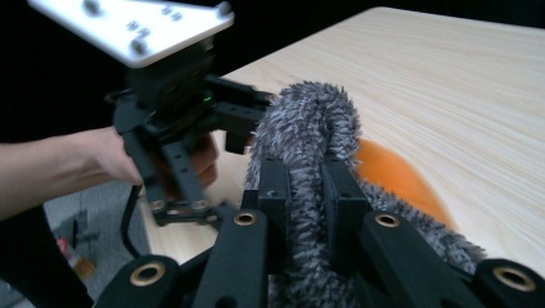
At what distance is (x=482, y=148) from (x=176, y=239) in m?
0.31

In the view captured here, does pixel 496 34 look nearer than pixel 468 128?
No

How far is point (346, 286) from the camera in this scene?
2.95 inches

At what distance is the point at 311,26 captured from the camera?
0.68 metres

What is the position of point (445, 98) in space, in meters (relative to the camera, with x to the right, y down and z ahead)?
(0.210, -0.068, 0.337)

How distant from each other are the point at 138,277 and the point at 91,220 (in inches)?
58.75

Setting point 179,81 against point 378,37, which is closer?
point 179,81

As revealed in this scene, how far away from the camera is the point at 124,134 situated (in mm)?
164

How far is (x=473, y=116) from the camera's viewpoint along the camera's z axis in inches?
11.96

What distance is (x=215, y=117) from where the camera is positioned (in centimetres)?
19.0

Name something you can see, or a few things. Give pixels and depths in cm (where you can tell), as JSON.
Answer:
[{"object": "grey fuzzy cloth", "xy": [309, 121], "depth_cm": 9.8}, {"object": "orange plush", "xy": [391, 177]}]

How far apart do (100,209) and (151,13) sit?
143.6 centimetres

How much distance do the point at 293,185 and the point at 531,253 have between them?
213 millimetres

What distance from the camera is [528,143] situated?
0.26m

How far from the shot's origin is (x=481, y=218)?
8.63 inches

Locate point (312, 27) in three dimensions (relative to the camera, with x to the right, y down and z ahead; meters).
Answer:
(0.099, -0.308, 0.678)

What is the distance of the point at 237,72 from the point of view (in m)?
0.53

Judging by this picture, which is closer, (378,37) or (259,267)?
(259,267)
